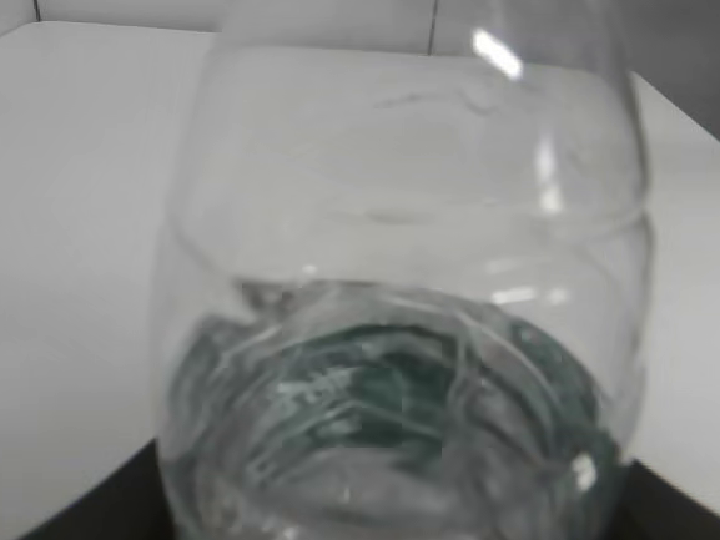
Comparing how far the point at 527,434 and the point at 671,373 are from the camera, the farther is the point at 671,373.
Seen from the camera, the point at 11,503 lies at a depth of 0.186 m.
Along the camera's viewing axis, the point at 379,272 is 0.292 m out.
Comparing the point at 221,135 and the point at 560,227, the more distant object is the point at 221,135.
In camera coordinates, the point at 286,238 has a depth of 0.311 m.
